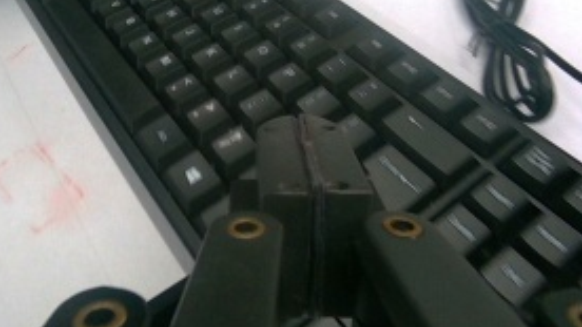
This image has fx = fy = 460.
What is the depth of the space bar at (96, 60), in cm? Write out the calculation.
True size ≈ 1.7 cm
Edges: (85, 68), (115, 47)
Size in the image = √((115 − 85)² + (68 − 47)²) = 37 px
Distance from the camera = focal length × true size ÷ size in the image = 460 × 1.7 ÷ 37 = 21.1 cm
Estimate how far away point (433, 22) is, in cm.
24.3
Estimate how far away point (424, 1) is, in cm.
25.5
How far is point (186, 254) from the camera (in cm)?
16.9
